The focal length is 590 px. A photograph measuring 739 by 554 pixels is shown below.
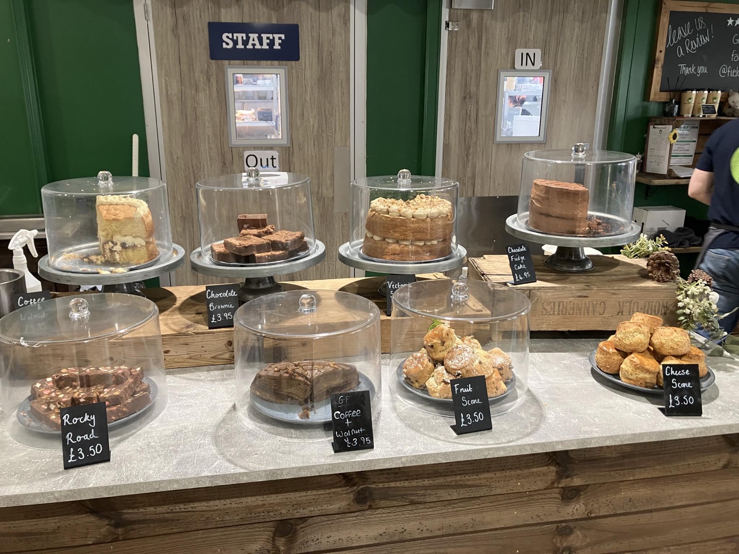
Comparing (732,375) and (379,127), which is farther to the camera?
(379,127)

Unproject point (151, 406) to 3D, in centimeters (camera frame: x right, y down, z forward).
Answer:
(-49, 29, 133)

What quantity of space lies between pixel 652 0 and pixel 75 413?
3989 millimetres

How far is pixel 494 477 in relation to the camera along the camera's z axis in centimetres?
132

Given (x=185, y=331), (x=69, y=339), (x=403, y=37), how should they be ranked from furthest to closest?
1. (x=403, y=37)
2. (x=185, y=331)
3. (x=69, y=339)

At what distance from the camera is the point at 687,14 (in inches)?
148

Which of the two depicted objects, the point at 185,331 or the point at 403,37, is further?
the point at 403,37

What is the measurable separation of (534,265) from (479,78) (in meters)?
2.16

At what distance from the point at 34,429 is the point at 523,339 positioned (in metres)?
1.10

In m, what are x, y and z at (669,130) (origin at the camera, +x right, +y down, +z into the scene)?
(1.90, -0.93, 3.75)

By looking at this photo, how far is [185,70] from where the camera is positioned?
3363mm

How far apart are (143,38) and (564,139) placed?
265 centimetres

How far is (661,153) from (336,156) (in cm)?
211

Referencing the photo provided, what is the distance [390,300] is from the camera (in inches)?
65.7

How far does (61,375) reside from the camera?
1.26m

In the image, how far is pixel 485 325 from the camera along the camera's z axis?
55.3 inches

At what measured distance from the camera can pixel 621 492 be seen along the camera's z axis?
141 centimetres

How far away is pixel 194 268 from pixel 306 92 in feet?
7.20

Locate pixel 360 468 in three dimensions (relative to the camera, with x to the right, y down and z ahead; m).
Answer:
(-0.02, 0.39, 1.20)

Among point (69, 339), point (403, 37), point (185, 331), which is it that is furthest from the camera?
point (403, 37)

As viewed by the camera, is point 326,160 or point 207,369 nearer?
point 207,369

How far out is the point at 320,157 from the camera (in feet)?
12.0

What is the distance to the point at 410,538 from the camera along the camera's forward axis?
1335 mm
